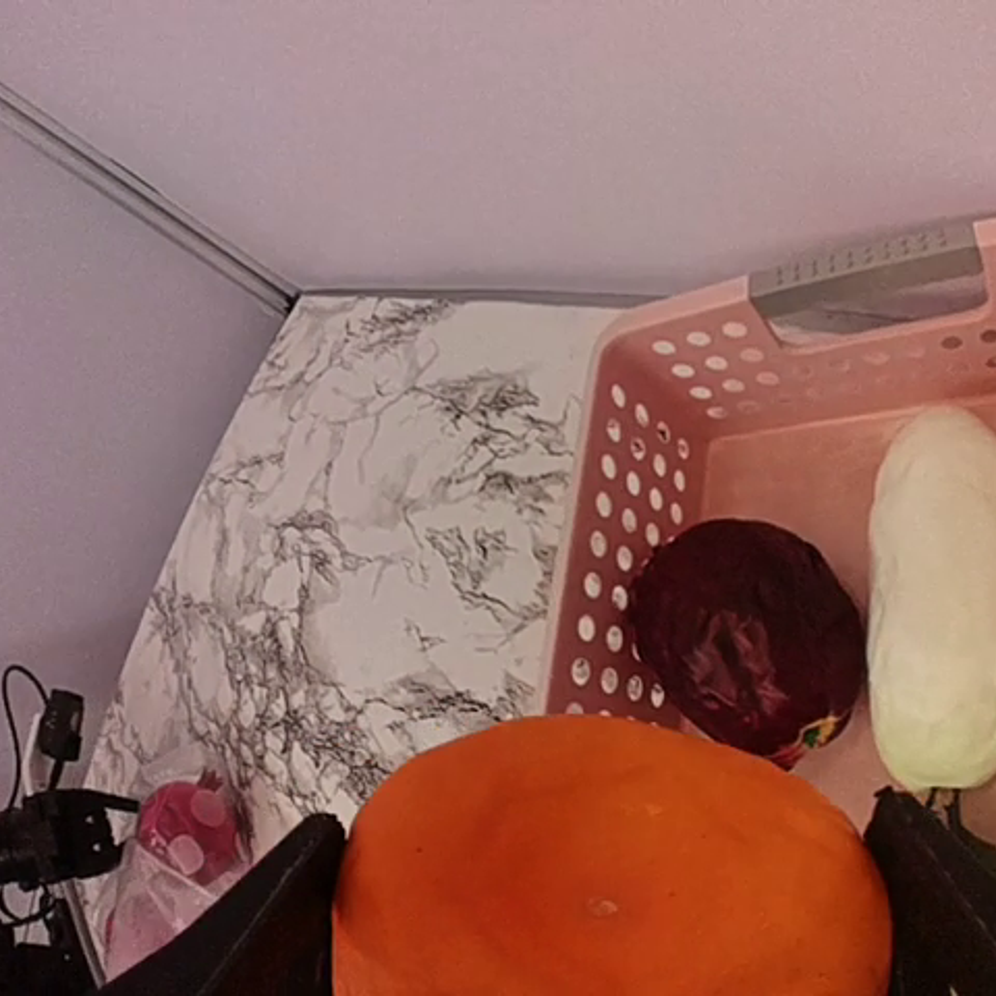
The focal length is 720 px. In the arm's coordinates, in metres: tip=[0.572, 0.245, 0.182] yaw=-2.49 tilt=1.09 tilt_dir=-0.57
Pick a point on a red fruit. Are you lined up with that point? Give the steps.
Red fruit: pixel (745, 623)
Where the gripper would land if it went straight down: (596, 855)
Gap right in the picture: about -0.011 m, after correcting for the viewing angle (in raw pixels, the point is right of the landing spot)
Gap up in the picture: about 0.068 m
Picture right, in the arm's axes = (cos(yaw), sin(yaw)) = (cos(-2.49), sin(-2.49)) = (-0.795, -0.606)
Picture up, in the arm's axes = (-sin(yaw), cos(yaw)) = (0.606, -0.795)
Move = gap right * picture right + gap up * picture up = -0.011 * (-0.795, -0.606) + 0.068 * (0.606, -0.795) = (0.050, -0.047) m
New position = tip + move = (0.572, 0.245) + (0.050, -0.047) = (0.622, 0.198) m
Length of the move = sqrt(0.050^2 + (-0.047)^2) = 0.069 m
Lined up (within 0.02 m)? 0.069 >= 0.02, so no
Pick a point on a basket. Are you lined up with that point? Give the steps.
Basket: pixel (718, 416)
Where the gripper would land if it went straight down: (596, 855)
Gap right in the picture: about -0.028 m, after correcting for the viewing angle (in raw pixels, the point is right of the landing spot)
Gap up in the picture: about 0.176 m
Picture right, in the arm's axes = (cos(yaw), sin(yaw)) = (cos(-2.49), sin(-2.49)) = (-0.795, -0.606)
Picture up, in the arm's axes = (-sin(yaw), cos(yaw)) = (0.606, -0.795)
Move = gap right * picture right + gap up * picture up = -0.028 * (-0.795, -0.606) + 0.176 * (0.606, -0.795) = (0.129, -0.123) m
New position = tip + move = (0.572, 0.245) + (0.129, -0.123) = (0.701, 0.122) m
Length of the move = sqrt(0.129^2 + (-0.123)^2) = 0.178 m
Lined up (within 0.02 m)? 0.178 >= 0.02, so no
